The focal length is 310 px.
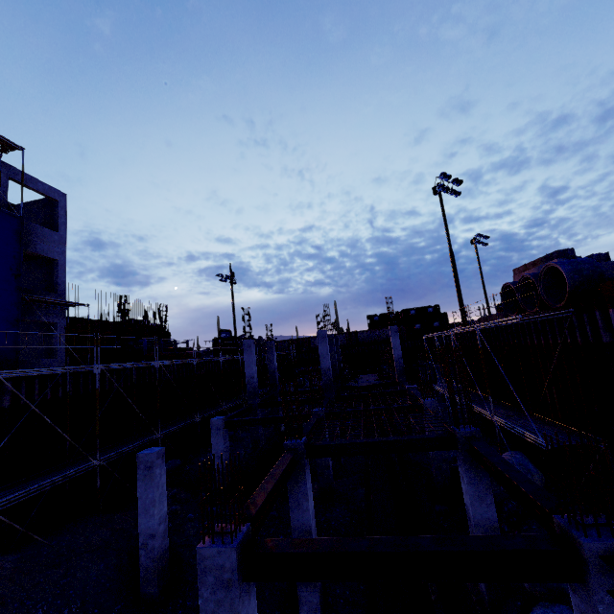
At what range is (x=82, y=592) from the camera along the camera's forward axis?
9477 mm

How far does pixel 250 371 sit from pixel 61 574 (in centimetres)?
1189

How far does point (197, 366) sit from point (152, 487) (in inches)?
595

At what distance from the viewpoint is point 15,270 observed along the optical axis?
15.2 metres

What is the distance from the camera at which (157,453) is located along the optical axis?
10.2 m

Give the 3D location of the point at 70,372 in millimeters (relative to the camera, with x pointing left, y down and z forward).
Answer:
(10676, 2967, 13859)

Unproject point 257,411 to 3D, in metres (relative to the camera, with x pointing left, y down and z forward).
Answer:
(3.17, 6.69, 19.72)

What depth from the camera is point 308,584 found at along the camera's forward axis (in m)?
8.68

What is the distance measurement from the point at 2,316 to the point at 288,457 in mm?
15421

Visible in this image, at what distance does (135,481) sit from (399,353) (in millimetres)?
18599

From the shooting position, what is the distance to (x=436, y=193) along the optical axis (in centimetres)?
2414

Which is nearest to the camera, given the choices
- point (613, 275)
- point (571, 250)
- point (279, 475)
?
point (279, 475)

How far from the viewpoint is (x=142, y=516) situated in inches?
386

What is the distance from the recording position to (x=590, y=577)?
3.61 metres

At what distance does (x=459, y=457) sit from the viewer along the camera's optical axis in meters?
8.72

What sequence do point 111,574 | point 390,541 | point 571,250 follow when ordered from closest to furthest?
point 390,541 → point 111,574 → point 571,250

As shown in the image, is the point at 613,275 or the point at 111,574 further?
the point at 613,275

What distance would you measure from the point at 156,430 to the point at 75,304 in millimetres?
8904

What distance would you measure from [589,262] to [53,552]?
21014mm

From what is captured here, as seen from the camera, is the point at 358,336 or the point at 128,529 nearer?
the point at 128,529

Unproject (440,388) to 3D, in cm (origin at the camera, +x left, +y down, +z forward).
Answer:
(-985, 597, 2259)

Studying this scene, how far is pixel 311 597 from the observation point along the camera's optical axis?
8625 mm

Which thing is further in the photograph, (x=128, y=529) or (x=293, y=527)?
(x=128, y=529)
